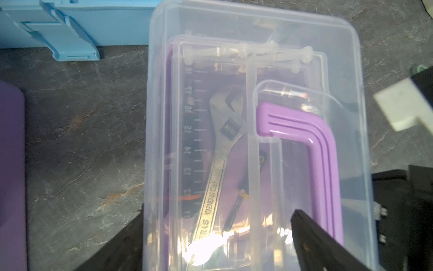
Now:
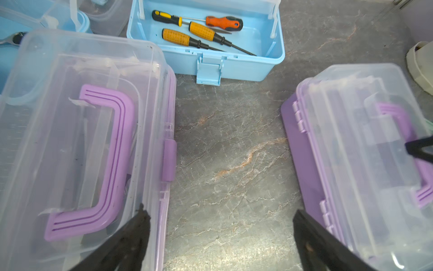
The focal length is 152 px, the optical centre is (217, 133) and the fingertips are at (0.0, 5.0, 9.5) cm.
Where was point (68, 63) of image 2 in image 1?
out of view
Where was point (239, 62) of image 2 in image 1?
[96, 13]
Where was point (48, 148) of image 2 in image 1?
out of view
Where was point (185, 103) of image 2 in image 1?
[46, 97]
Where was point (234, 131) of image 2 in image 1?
[131, 132]
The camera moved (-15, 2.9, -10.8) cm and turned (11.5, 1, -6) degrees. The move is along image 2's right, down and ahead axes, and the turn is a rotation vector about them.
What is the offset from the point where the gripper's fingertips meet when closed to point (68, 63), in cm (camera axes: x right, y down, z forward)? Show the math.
In image 1: out of view, so can't triangulate
Depth ≈ 16.9 cm
Right of the camera ≈ -16.7 cm
Down from the camera ≈ -7.4 cm
Offset = (right, down, depth) - fingertips = (-16.7, -7.4, 16.9) - (0.0, 5.0, 9.5) = (-16.7, -12.4, 7.4) cm
If I closed now, would that point be between the fingertips? no
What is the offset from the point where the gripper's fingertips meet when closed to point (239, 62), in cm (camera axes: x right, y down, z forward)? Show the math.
In image 1: (96, 13)
Lens distortion: small
Corrected for the turn = (96, 13) rotated by (-11.5, -1, 6) degrees = (118, 45)
Parallax in x = 118 - 239 = -121 px
Pixels from centre = 118 - 217 = -99 px
Depth = (focal length × move right - pixels from centre × move ahead) / parallax = (152 × (-15) - (-99) × (-10.8)) / (-121) = (-2280 - 1069.2) / (-121) = -3349.2 / (-121) = 27.7 cm
Right of the camera ≈ 4.1 cm
Down from the camera ≈ -12.1 cm
Offset = (right, down, depth) - fingertips = (4.1, -12.1, 27.7) - (0.0, 5.0, 9.5) = (4.1, -17.1, 18.2) cm
If I closed now, would that point be between the fingertips? no
